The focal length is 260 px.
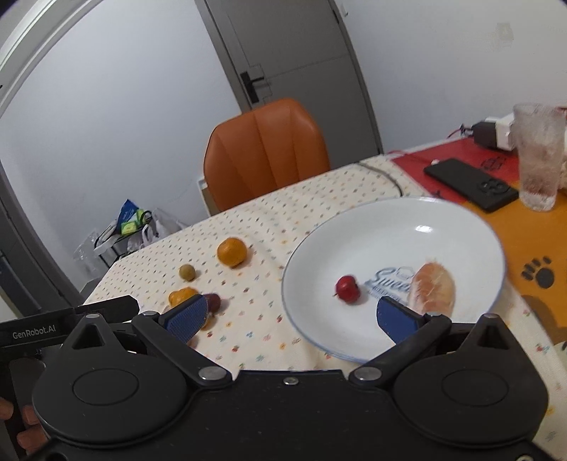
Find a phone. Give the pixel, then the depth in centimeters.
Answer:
[471, 184], 31.7 centimeters

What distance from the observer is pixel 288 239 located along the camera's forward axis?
1.265 feet

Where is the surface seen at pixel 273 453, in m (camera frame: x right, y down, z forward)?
(-0.003, 0.038, 0.034)

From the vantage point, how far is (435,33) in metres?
0.67

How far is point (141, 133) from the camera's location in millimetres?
1684

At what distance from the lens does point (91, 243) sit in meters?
2.00

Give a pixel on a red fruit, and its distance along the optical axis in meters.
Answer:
(347,287), 0.234 meters

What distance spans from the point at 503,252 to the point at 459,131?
485 millimetres

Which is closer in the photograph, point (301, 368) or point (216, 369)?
point (216, 369)

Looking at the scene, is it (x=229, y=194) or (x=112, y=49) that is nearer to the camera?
(x=229, y=194)

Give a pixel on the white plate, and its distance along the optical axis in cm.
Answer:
(354, 227), 30.7 cm

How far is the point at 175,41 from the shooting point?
137.5 centimetres

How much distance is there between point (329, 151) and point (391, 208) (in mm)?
1721

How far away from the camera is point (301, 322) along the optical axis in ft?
0.68

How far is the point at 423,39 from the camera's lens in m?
0.76

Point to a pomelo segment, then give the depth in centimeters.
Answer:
(432, 288), 19.7 centimeters

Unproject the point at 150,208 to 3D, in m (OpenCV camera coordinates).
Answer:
(-1.187, -0.215, 1.988)

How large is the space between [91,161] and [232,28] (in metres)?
1.56

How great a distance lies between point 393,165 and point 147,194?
2.02 m

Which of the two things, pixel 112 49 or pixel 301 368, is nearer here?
pixel 301 368

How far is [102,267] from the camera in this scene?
206.0 centimetres
